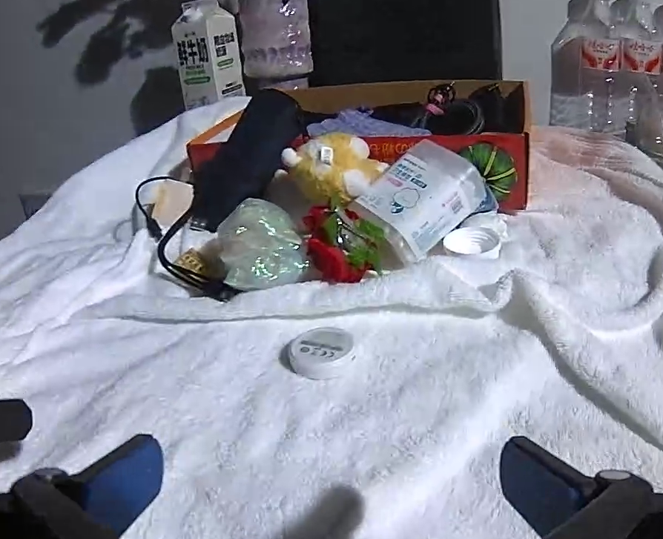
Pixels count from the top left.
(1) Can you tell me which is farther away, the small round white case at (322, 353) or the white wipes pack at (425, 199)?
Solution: white wipes pack
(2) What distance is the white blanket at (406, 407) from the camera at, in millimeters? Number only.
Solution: 269
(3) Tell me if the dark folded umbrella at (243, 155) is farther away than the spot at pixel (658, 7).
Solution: No.
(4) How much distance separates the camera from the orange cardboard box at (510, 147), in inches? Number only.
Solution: 16.9
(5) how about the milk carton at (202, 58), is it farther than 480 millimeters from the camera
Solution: Yes.
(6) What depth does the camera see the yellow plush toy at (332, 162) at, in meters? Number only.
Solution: 0.386
